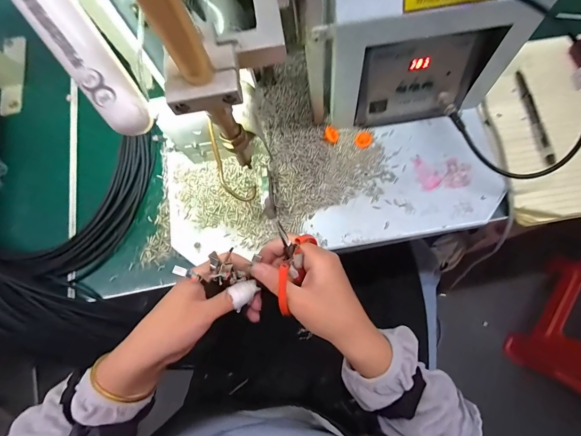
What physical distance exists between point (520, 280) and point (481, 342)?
0.27m

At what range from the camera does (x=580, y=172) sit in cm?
34.8

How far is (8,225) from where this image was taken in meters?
0.47

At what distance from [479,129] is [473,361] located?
1.05 metres

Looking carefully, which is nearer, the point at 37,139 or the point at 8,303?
the point at 8,303

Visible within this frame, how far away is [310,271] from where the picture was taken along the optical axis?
27.1cm

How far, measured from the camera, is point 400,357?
280 millimetres

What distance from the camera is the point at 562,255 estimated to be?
0.88 meters

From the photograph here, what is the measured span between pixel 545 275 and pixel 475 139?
2.737 ft

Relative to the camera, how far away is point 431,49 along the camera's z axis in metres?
0.31

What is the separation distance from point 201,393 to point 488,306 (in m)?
1.04

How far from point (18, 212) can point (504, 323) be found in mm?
1283

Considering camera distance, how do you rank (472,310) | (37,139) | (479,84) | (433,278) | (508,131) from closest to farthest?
(479,84) → (508,131) → (37,139) → (433,278) → (472,310)

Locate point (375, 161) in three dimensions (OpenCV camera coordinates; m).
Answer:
(0.105, -0.069, 0.373)

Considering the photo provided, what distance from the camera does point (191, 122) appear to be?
1.088 ft

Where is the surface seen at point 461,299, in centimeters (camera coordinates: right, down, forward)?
(69.7, 33.1, 119.7)

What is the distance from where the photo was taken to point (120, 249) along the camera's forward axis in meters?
0.39

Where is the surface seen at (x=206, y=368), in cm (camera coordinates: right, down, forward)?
(-13.6, 25.0, 52.5)

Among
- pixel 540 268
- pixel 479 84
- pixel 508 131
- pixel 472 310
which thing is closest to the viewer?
pixel 479 84

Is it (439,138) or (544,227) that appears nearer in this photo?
(439,138)

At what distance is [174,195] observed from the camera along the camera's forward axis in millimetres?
390

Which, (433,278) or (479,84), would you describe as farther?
(433,278)

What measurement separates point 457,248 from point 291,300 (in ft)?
2.74
